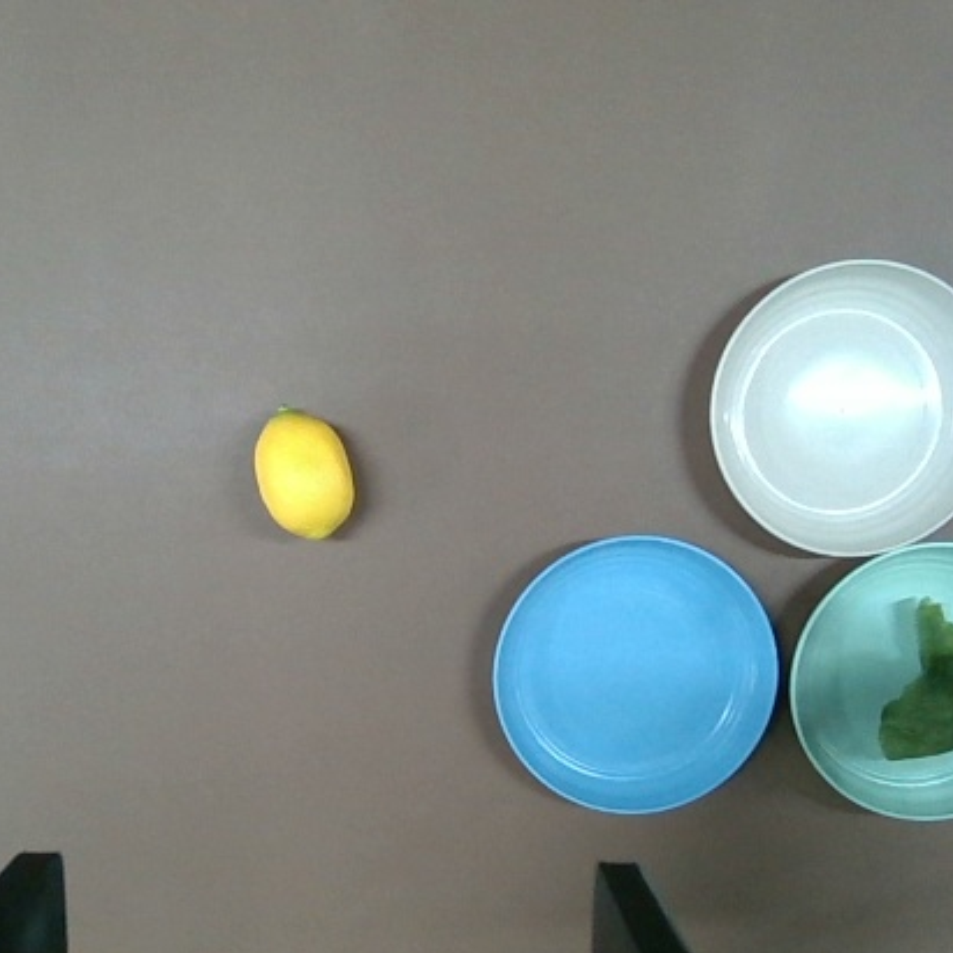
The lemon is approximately 6.4 centimetres in width.
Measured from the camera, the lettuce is 62.4 centimetres away.
